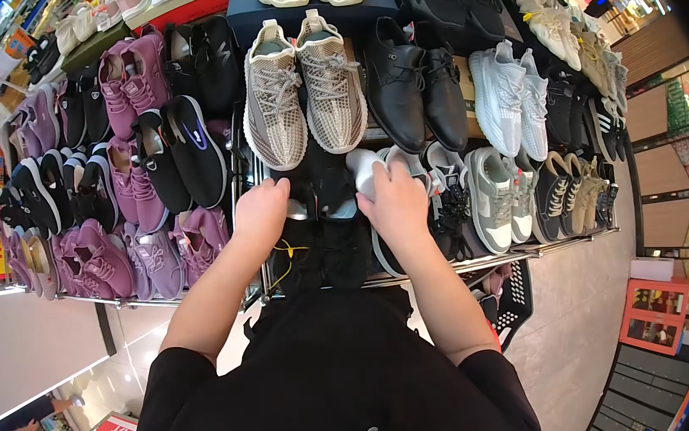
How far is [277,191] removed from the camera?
38.5 cm

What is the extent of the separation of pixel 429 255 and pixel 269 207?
0.25 meters

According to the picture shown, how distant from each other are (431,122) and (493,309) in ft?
2.75

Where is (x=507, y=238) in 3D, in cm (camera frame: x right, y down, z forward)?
(41.1, 5.3, 55.9)

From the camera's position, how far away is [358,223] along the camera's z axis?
49.5 centimetres

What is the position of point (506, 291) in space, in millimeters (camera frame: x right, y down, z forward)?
(838, 376, 1101)

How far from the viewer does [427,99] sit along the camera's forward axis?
17.53 inches

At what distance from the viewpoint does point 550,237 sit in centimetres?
59.0

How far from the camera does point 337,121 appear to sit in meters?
0.41

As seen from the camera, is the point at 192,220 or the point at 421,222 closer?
the point at 421,222

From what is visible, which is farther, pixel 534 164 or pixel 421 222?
pixel 534 164

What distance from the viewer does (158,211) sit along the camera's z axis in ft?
1.61

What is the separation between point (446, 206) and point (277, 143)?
339 millimetres

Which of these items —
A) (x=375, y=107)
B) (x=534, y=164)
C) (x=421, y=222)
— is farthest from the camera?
(x=534, y=164)

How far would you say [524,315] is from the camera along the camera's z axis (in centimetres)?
95.6

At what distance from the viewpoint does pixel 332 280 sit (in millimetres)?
508

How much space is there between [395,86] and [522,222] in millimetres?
465

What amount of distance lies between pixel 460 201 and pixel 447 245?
4.28 inches

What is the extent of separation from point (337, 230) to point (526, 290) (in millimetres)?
1082

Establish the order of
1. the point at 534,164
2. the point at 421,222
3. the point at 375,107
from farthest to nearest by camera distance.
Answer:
1. the point at 534,164
2. the point at 375,107
3. the point at 421,222

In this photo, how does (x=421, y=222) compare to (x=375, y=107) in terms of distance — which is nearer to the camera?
(x=421, y=222)

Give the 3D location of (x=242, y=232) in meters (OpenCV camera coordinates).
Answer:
(-0.148, 0.024, 0.356)

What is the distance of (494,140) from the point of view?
46.9cm
